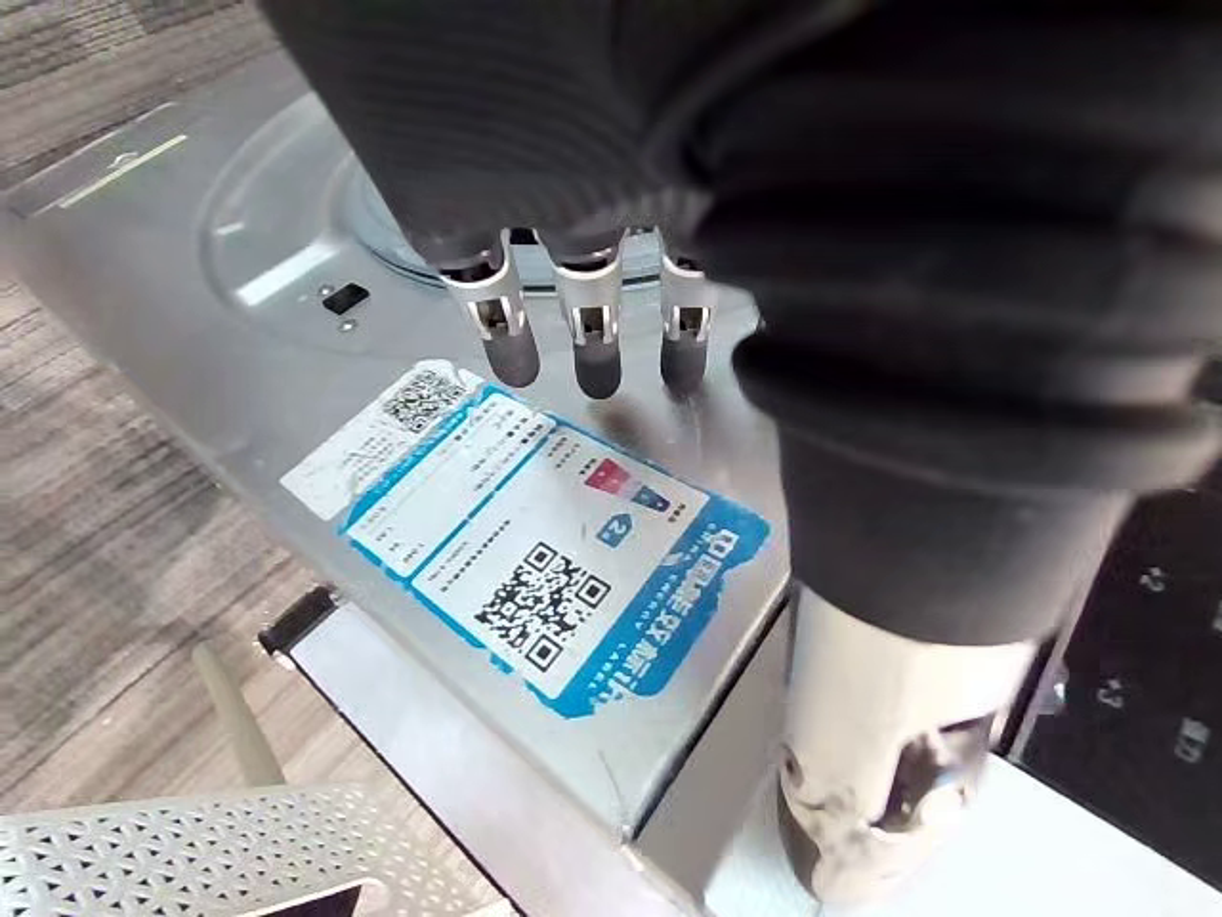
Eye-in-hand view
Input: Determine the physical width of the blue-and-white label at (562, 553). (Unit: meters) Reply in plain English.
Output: The blue-and-white label at (562, 553) has a width of 0.060 meters.
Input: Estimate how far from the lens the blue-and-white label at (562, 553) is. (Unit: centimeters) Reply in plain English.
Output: The distance between the lens and the blue-and-white label at (562, 553) is 13.5 centimeters.
